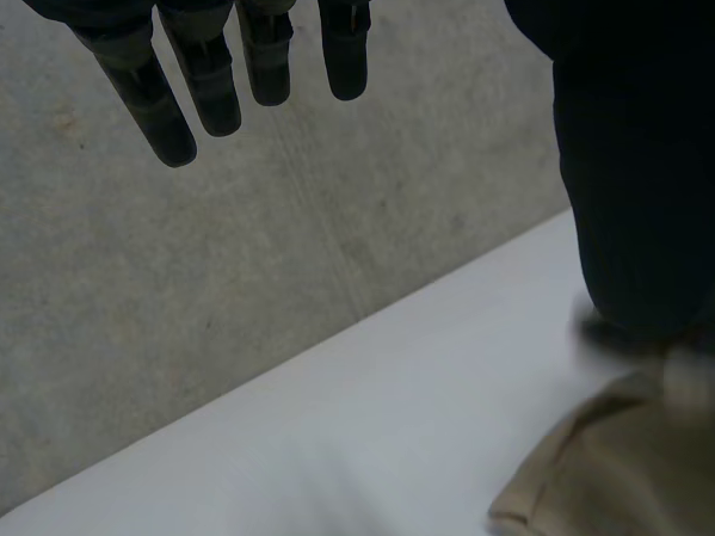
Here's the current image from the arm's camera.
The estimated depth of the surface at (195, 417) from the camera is 0.64 meters.
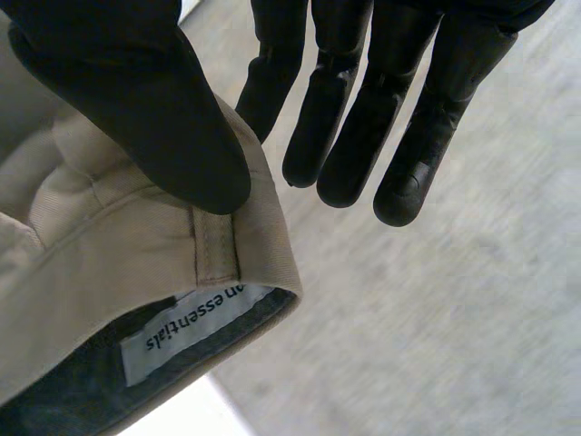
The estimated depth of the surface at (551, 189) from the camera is 0.61 meters.
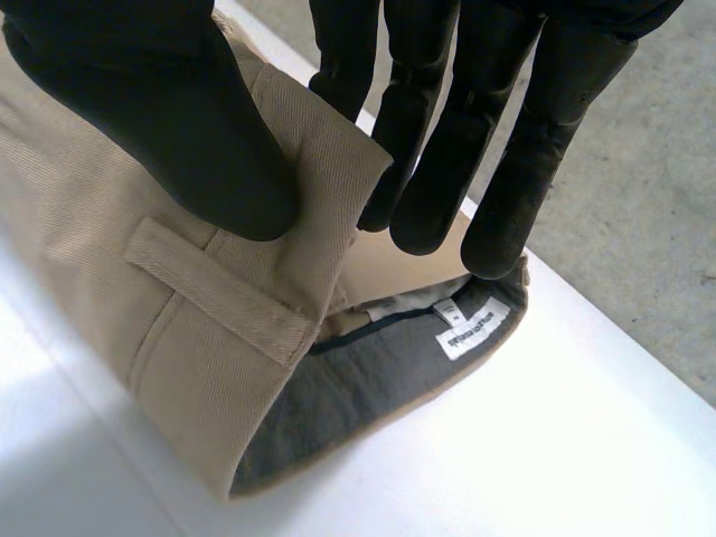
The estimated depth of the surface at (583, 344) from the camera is 0.45 meters.
